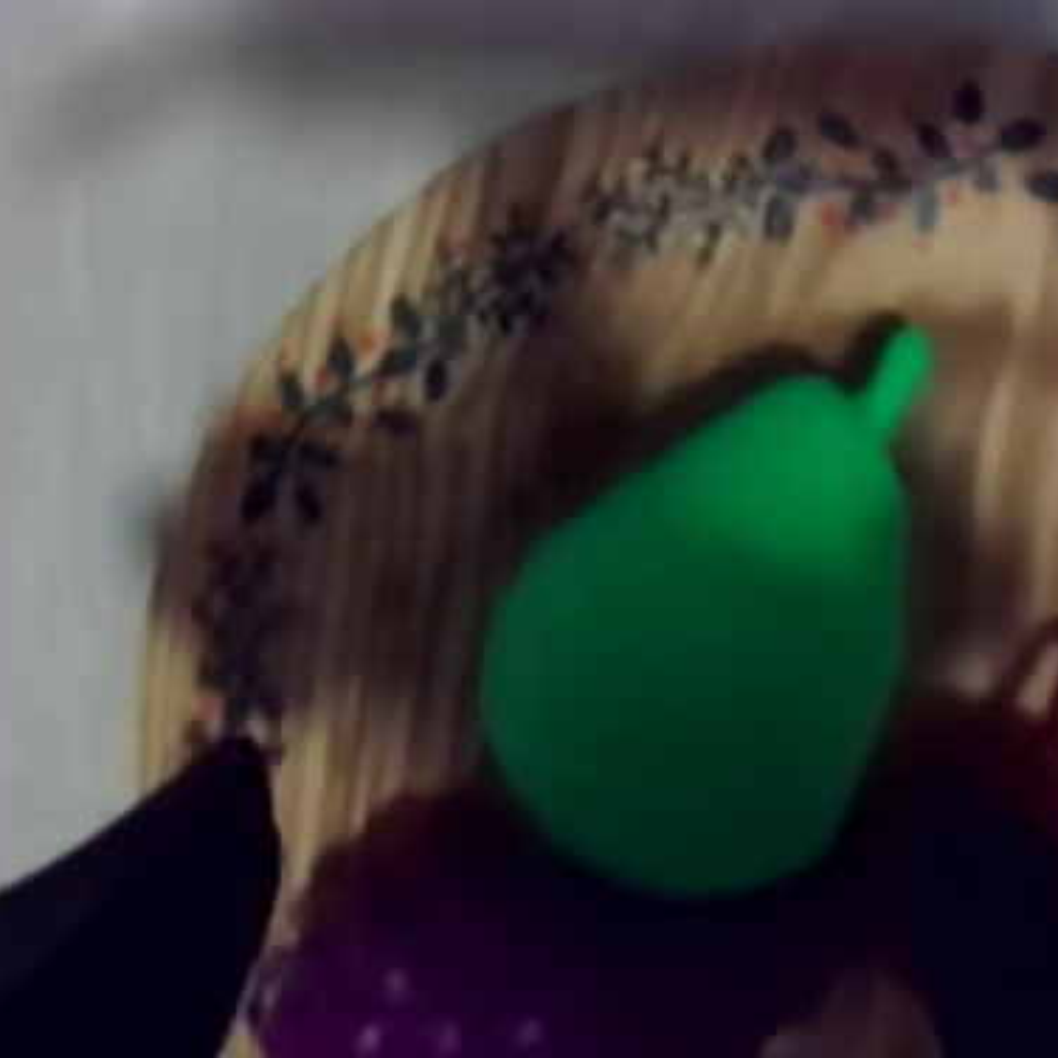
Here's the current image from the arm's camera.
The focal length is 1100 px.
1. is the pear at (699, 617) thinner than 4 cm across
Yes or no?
No
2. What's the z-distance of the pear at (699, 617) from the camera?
Approximately 15.3 cm.
